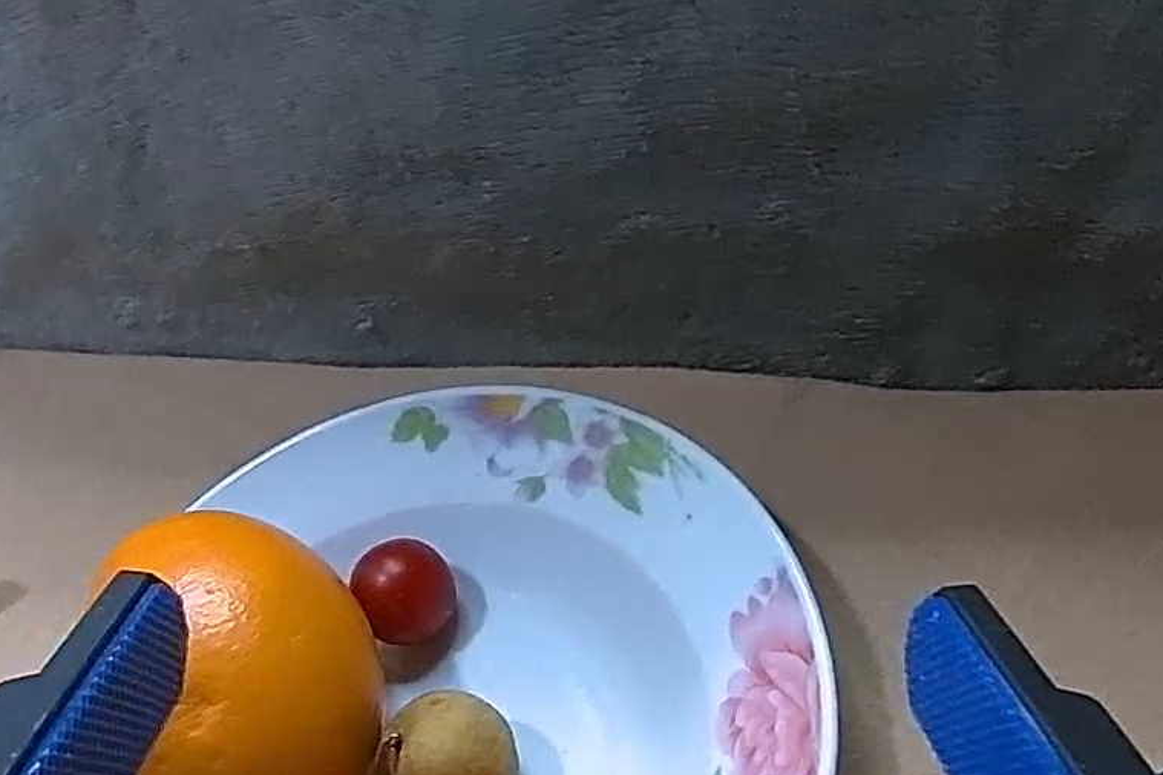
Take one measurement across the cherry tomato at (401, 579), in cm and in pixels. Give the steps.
Physical size ≈ 2.5 cm
Edges: (382, 542), (432, 639)
Apparent size = sqrt((432 - 382)^2 + (639 - 542)^2) = 109 px
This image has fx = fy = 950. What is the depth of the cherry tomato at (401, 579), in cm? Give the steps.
Depth = focal length * physical size / apparent size = 950 * 2.5 / 109 = 21.8 cm
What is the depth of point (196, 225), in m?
0.269
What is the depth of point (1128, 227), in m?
0.174
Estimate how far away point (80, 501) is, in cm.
28.7
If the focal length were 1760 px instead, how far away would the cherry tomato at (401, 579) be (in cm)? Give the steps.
Depth = focal length * physical size / apparent size = 1760 * 2.5 / 109 = 40.4 cm
